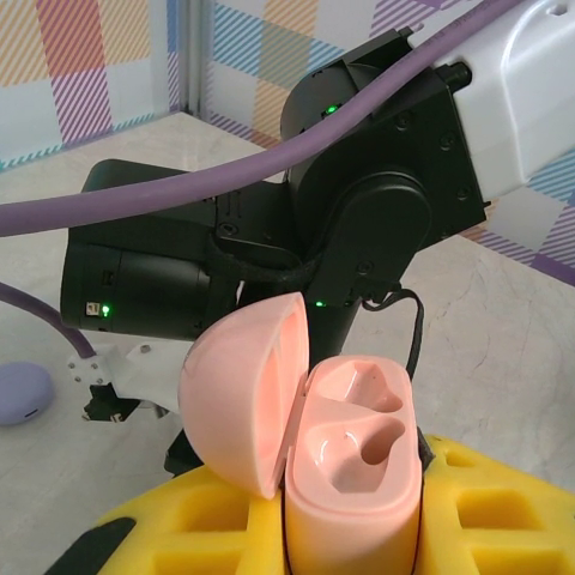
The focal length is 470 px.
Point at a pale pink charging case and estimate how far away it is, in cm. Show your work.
Position in the image: (355, 461)
Endpoints: (225, 318), (415, 553)
Span in the image = √((415 − 225)² + (553 − 318)²) = 302 px
Real span ≈ 4.5 cm
Depth = focal length × real span ÷ span in the image = 470 × 4.5 ÷ 302 = 7.0 cm
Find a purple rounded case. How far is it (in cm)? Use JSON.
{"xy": [12, 393], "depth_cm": 33.5}
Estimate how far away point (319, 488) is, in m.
0.066
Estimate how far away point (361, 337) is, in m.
0.481
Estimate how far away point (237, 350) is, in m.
0.068
